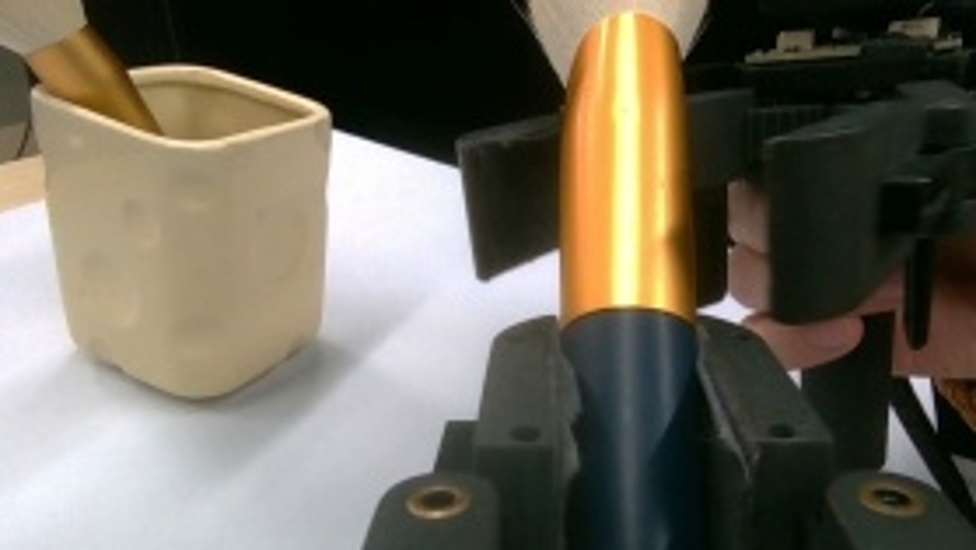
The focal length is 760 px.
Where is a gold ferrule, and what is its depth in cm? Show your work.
Position in the image: (624, 159)
Edges: (561, 168), (687, 168)
Size in pixels = 687 - 561 = 126 px
Actual size ≈ 1.6 cm
Distance from the camera = focal length * actual size / size in pixels = 760 * 1.6 / 126 = 9.7 cm
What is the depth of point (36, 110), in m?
0.256
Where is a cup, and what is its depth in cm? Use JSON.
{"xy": [187, 208], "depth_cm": 25.4}
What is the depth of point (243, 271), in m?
0.281
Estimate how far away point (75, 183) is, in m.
0.261
